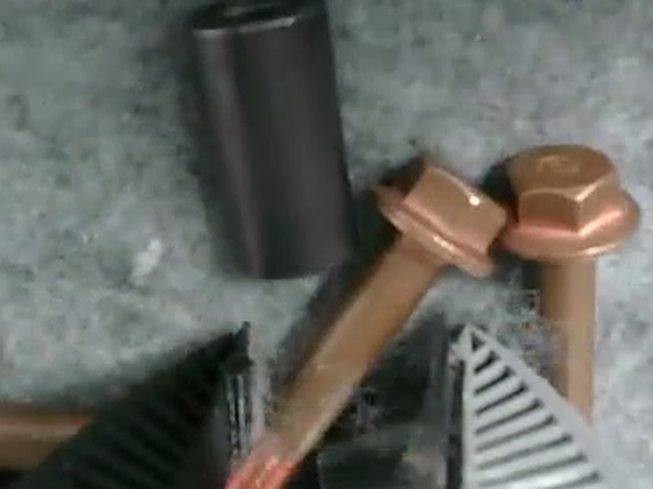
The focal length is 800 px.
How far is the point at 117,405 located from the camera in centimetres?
10.9

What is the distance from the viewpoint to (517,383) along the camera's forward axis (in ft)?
0.37

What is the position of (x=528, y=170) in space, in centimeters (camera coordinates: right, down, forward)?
(3.0, -1.1, 11.9)

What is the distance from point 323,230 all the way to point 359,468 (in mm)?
42

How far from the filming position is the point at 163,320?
12.7cm

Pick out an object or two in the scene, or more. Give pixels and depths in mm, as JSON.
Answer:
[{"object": "loose black sleeve", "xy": [270, 131], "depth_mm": 104}]

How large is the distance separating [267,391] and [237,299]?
0.02 m

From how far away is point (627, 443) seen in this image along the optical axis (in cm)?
15.1

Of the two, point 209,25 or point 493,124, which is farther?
point 493,124

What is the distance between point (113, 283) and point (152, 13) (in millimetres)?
42

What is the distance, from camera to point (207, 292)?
0.413 ft

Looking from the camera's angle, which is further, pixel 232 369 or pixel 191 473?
pixel 232 369

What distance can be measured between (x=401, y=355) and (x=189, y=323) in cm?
3.6

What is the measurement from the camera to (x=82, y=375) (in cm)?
12.9

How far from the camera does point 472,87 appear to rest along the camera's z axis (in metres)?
0.12

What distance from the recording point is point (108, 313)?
125 millimetres

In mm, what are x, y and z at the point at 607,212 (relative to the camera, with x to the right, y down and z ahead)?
(40, -5, 116)

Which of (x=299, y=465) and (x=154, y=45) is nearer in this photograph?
(x=154, y=45)
